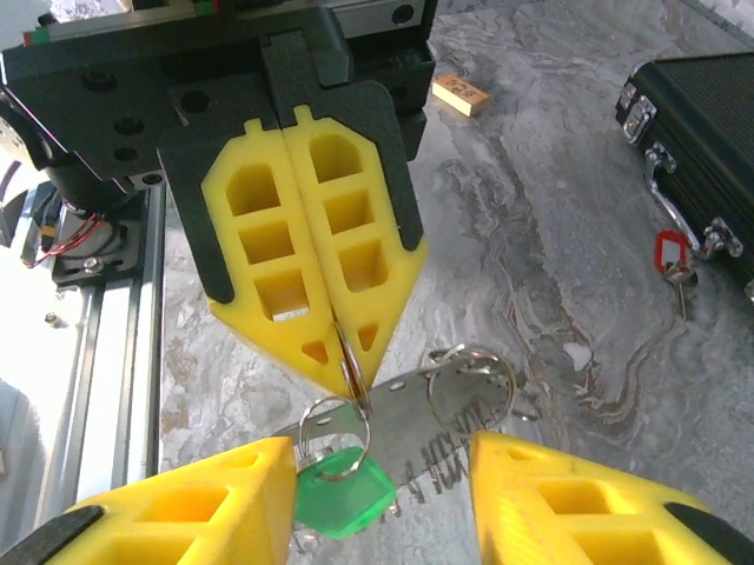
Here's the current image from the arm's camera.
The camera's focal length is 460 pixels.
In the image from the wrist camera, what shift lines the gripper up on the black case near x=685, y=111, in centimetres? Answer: Right by 25.8 centimeters; up by 3.9 centimeters
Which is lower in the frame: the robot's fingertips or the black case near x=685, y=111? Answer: The robot's fingertips
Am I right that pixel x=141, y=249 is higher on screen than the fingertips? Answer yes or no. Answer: Yes
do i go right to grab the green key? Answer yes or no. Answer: No
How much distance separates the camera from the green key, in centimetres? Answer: 10.0 centimeters
